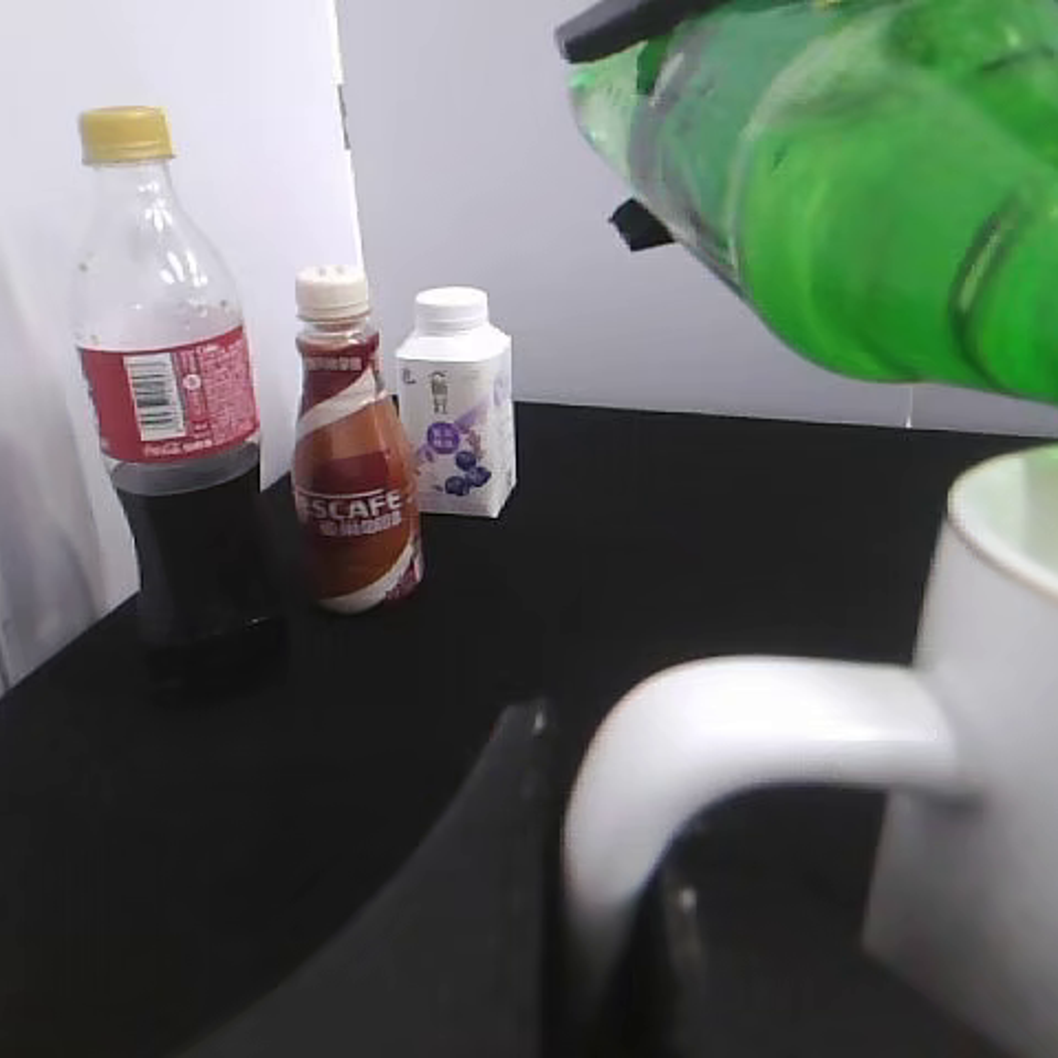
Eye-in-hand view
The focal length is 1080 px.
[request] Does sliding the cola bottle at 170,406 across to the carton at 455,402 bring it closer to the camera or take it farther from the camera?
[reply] farther
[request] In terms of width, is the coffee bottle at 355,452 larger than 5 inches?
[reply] No
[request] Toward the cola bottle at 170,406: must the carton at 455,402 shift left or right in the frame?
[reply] left
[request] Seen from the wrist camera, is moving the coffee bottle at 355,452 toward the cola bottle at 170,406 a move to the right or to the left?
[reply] left
